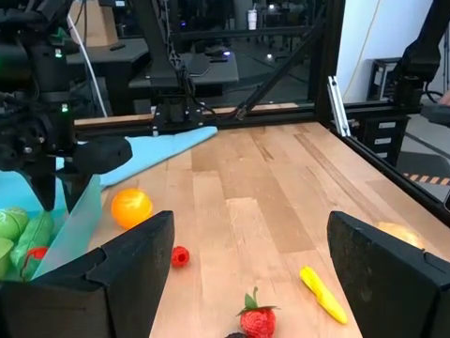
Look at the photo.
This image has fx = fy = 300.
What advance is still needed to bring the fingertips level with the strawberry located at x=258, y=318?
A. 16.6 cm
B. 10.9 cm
B
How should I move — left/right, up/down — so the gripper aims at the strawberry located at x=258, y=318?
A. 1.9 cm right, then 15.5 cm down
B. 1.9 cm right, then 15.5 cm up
A
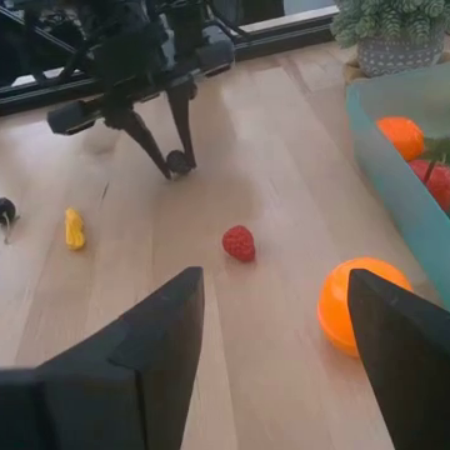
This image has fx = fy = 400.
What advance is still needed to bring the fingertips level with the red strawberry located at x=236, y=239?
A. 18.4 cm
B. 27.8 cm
A
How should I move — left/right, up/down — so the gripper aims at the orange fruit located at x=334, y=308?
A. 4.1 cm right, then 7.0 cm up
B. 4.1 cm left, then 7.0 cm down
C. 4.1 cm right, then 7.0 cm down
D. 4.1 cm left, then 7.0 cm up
C
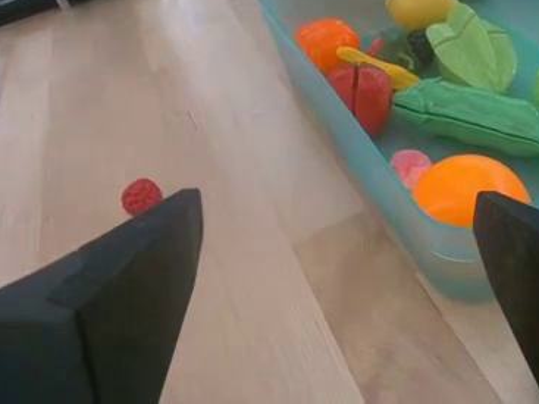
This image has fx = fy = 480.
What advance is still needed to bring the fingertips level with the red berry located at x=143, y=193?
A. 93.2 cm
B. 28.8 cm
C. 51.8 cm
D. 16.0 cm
D
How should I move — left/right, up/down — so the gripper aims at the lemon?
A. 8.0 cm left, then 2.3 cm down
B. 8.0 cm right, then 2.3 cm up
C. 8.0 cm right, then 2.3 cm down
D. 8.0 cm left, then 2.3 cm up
B
